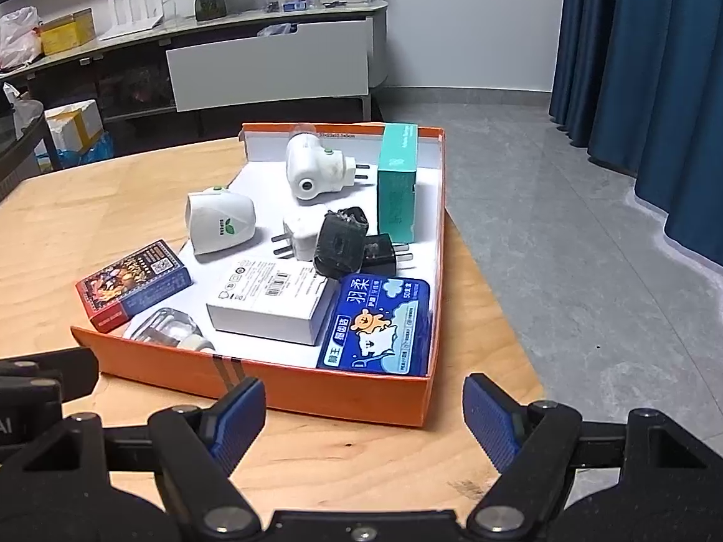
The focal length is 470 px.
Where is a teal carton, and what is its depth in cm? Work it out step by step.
Pixel: (397, 186)
Edge pixels: (377, 182), (415, 183)
Size in pixels = sqrt((415 - 377)^2 + (183 - 182)^2) = 38 px
True size: about 2.8 cm
Distance from the camera = focal length * true size / size in pixels = 470 * 2.8 / 38 = 34.6 cm
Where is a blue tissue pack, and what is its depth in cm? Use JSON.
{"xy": [380, 329], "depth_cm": 26.5}
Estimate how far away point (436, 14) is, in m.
1.478
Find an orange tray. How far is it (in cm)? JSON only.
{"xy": [299, 388], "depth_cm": 24.0}
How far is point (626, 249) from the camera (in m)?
0.981
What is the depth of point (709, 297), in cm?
83.9
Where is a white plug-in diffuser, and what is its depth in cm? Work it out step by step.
Pixel: (309, 164)
Edge pixels: (303, 200), (334, 149)
Size in pixels = sqrt((334 - 303)^2 + (200 - 149)^2) = 60 px
True size: about 5.6 cm
Distance from the camera = focal length * true size / size in pixels = 470 * 5.6 / 60 = 43.9 cm
